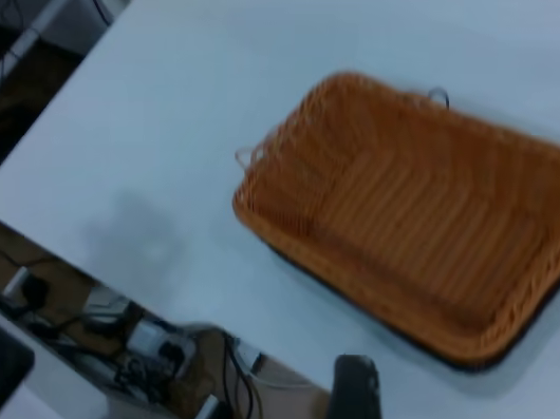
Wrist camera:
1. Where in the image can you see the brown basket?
<422, 210>
